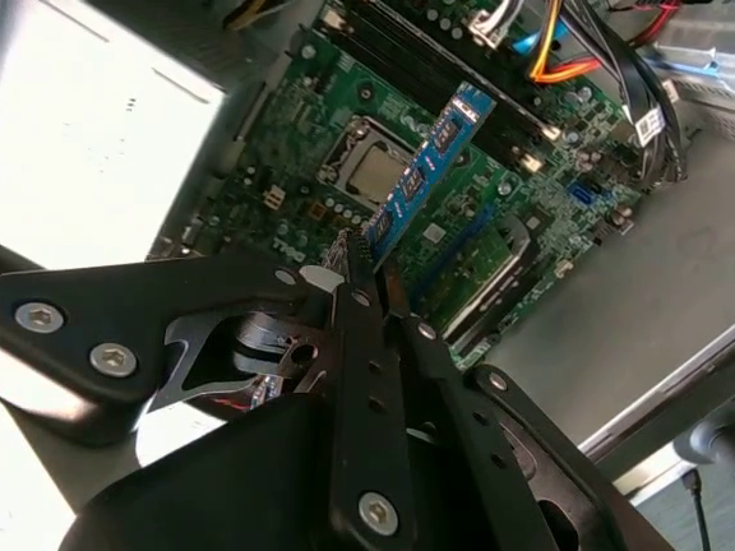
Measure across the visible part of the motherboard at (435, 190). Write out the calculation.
Actual size ~ 24.3 cm
Opposite edges: (274, 93), (568, 271)
Apparent size = sqrt((568 - 274)**2 + (271 - 93)**2) = 344 px
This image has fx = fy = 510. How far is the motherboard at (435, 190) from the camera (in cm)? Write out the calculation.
Depth = focal length * actual size / apparent size = 510 * 24.3 / 344 = 36.0 cm
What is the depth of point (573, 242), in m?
0.361
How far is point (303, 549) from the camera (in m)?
0.065
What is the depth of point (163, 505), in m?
0.061
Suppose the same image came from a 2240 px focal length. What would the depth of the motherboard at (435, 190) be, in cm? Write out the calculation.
Depth = focal length * actual size / apparent size = 2240 * 24.3 / 344 = 158.2 cm
